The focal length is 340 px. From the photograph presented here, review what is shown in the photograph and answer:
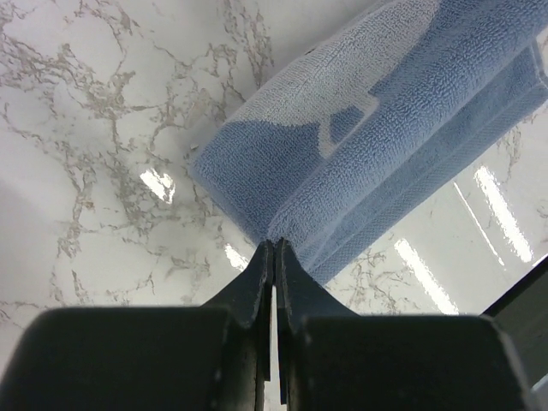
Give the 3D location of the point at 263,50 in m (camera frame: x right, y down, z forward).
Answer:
(-0.010, -0.096, 0.205)

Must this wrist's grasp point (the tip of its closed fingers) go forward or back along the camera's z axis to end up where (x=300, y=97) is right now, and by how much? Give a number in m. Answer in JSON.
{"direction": "forward", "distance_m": 0.021}

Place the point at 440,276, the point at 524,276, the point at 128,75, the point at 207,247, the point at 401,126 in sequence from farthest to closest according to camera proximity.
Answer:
the point at 524,276
the point at 440,276
the point at 207,247
the point at 128,75
the point at 401,126

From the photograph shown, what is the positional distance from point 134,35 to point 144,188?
8.8 cm

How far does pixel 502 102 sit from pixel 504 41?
4.02 inches

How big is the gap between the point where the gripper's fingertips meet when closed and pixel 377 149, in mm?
65

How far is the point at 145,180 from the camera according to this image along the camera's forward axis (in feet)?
0.69

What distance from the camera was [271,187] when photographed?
0.571 ft

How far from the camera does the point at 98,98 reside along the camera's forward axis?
191 mm

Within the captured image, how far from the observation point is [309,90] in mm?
170

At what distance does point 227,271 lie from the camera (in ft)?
0.78

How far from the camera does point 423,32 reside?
166mm

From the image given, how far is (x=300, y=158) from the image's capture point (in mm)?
175

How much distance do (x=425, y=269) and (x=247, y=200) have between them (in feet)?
0.61

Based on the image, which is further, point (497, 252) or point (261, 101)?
point (497, 252)

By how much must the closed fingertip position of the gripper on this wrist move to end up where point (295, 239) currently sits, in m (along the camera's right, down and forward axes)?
(0.009, -0.004, 0.004)

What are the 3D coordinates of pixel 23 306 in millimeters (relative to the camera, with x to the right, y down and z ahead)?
(-163, 64, 212)

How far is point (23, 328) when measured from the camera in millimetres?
215

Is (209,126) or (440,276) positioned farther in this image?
(440,276)

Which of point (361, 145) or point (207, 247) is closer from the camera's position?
point (361, 145)

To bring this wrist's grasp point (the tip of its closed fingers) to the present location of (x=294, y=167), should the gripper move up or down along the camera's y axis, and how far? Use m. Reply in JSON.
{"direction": "up", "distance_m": 0.039}

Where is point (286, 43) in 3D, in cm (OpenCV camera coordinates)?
(0.5, -10.1, 20.7)

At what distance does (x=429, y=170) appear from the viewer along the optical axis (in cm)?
23.9

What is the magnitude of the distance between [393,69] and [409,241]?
0.489 feet

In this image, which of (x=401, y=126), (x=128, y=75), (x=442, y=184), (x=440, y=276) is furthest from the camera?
(x=440, y=276)

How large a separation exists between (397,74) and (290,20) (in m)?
0.08

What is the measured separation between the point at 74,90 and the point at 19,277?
121mm
